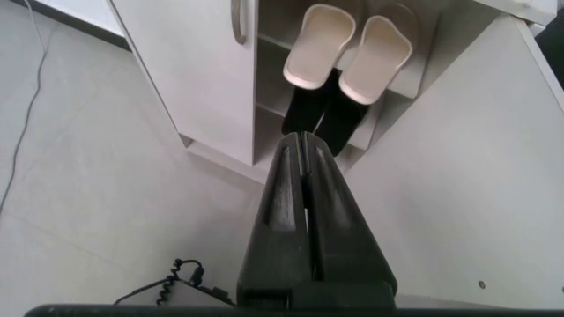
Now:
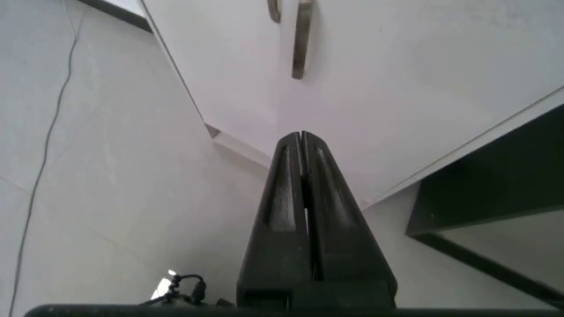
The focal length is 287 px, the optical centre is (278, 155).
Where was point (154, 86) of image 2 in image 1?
[127, 99]
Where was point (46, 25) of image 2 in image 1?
[12, 40]
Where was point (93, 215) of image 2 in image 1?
[67, 227]
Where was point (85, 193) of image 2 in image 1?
[58, 205]
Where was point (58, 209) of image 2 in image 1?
[28, 223]
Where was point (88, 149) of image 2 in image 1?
[60, 162]
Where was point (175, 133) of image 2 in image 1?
[149, 143]
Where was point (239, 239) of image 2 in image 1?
[214, 242]
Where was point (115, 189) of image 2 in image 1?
[88, 200]
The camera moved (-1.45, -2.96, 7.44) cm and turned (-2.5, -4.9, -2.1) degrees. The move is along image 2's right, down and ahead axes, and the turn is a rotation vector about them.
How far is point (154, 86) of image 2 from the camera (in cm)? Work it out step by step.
In image 1: (127, 99)
Lens distortion: small
Without the rotation = (127, 99) rotated by (2.5, 4.9, 2.1) degrees = (158, 83)
Parallax in x = 158 - 154 = 4 px, too small to triangulate
Estimated depth: about 120.5 cm
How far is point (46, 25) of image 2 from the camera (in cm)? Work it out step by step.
In image 1: (12, 40)
Lens distortion: small
Without the rotation = (12, 40) rotated by (2.5, 4.9, 2.1) degrees = (54, 25)
Parallax in x = 54 - 46 = 8 px, too small to triangulate
Estimated depth: about 131.5 cm
